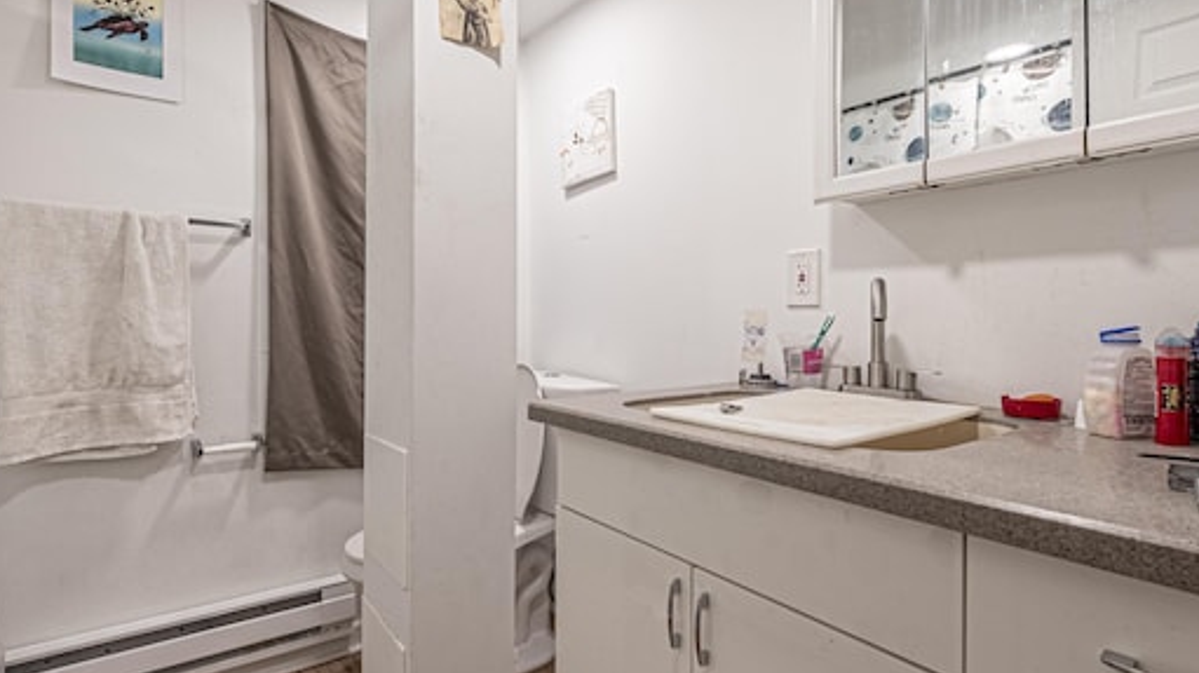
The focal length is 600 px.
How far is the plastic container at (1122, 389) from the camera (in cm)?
87.0
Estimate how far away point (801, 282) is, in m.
1.442
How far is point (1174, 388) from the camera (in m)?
0.816
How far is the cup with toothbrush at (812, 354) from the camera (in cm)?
137.4
